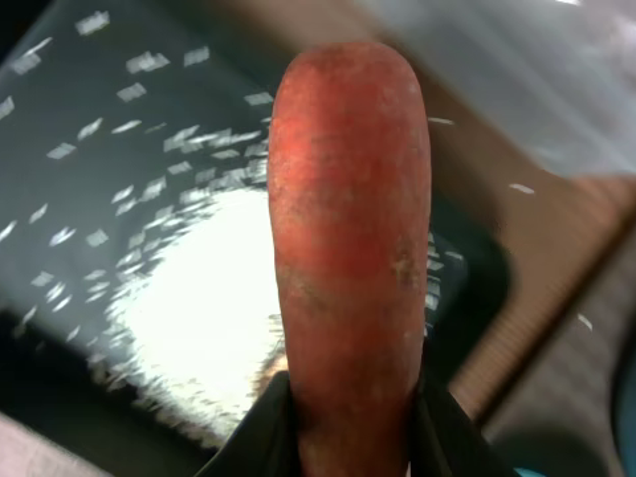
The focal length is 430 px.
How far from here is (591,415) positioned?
10.06 inches

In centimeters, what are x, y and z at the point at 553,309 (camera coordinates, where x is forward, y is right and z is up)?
(25.0, 14.4, -4.3)

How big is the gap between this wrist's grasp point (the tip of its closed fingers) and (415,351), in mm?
24

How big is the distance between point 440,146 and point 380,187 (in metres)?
0.183

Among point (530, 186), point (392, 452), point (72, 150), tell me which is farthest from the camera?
point (530, 186)

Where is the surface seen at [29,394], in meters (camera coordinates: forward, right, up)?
(0.206, -0.130, -0.071)

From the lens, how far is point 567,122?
9.25 inches

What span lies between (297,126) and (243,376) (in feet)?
0.615

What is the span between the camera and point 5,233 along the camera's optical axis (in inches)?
8.56

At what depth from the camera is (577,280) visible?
25.1 cm

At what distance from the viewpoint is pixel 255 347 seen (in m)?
0.231

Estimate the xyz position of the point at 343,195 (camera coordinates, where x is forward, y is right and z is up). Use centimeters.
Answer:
(6.9, 0.4, 0.7)

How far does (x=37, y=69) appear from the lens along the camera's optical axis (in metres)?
0.213

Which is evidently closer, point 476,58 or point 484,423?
point 476,58

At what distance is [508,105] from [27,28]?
24.2 centimetres

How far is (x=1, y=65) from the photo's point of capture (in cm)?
21.2

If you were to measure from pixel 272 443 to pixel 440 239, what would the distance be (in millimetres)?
192

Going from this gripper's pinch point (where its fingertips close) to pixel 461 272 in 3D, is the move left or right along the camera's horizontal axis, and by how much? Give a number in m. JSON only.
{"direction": "right", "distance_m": 0.075}

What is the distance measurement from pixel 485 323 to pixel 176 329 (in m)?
0.160

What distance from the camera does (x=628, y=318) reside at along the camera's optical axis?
0.830 ft

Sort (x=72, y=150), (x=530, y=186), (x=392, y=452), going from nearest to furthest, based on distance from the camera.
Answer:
(x=392, y=452), (x=72, y=150), (x=530, y=186)

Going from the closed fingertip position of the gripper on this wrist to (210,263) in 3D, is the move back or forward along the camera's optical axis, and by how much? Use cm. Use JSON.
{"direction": "forward", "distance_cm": 13.2}

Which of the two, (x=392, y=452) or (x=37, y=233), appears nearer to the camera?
(x=392, y=452)

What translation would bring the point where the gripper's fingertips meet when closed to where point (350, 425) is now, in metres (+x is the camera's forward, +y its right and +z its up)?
(-0.019, -0.002, 0.001)

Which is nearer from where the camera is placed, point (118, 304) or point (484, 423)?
point (118, 304)

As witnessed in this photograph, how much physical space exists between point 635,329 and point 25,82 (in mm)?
364

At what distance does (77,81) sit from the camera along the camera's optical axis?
21.5 cm
